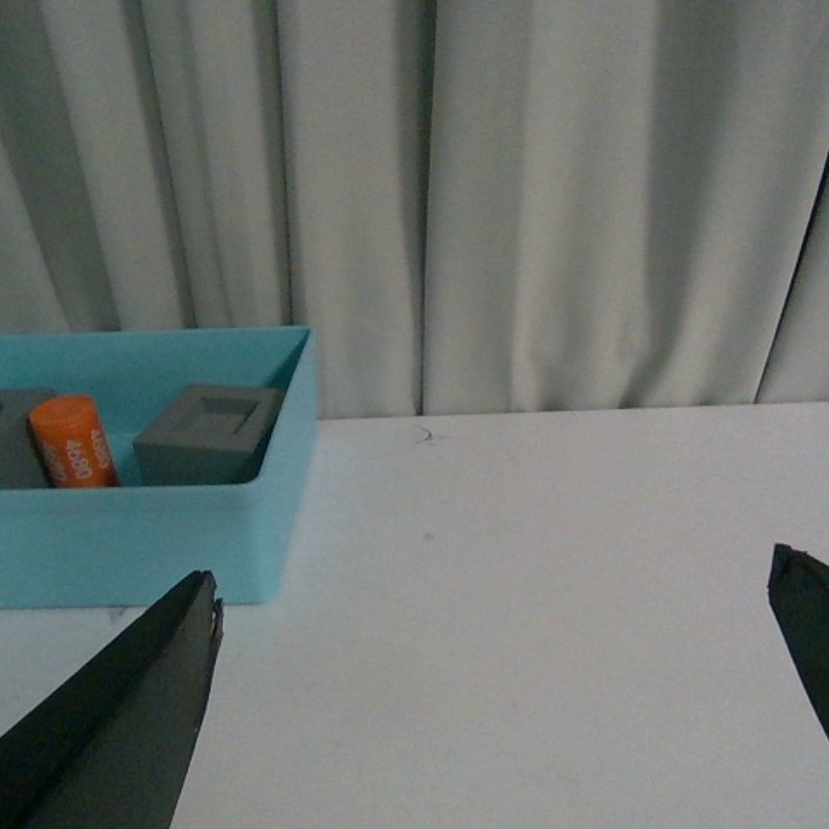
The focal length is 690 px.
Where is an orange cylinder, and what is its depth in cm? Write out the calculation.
Position in the image: (66, 422)
Edge pixels: (42, 454), (104, 435)
Size in pixels = sqrt((104 - 42)^2 + (454 - 435)^2) = 65 px
Physical size ≈ 4.6 cm
Distance from the camera = focal length * physical size / size in pixels = 690 * 4.6 / 65 = 48.8 cm
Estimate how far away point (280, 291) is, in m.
0.600
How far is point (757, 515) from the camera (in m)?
0.527
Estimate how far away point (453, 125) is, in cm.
51.3
